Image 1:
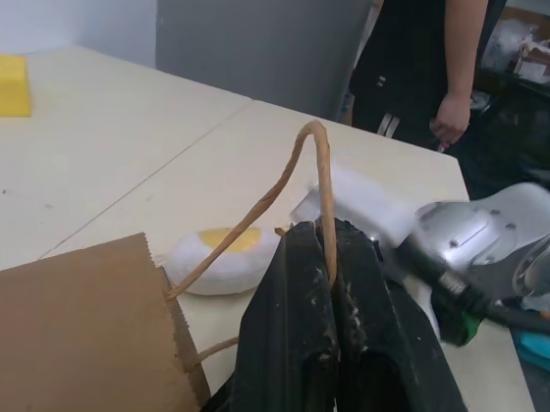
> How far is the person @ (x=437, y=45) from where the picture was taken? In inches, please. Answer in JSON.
{"result_in": 33.9}
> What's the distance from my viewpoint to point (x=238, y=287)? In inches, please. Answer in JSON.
{"result_in": 12.0}
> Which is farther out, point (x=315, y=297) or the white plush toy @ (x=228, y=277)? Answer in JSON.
{"result": "white plush toy @ (x=228, y=277)"}
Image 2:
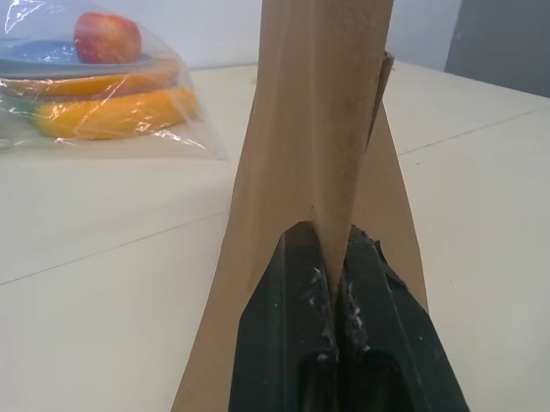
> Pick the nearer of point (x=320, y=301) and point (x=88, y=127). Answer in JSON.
{"result": "point (x=320, y=301)"}
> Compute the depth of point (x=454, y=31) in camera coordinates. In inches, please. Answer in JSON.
{"result_in": 37.5}
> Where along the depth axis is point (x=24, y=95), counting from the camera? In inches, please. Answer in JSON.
{"result_in": 14.3}
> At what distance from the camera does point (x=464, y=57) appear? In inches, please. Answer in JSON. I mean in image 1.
{"result_in": 33.0}
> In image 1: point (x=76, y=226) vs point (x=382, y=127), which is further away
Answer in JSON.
{"result": "point (x=382, y=127)"}
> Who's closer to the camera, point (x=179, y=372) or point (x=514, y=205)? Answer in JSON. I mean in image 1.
{"result": "point (x=179, y=372)"}
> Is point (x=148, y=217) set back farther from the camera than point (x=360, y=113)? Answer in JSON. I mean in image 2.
{"result": true}
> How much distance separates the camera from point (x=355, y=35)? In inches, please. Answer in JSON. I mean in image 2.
{"result_in": 2.4}
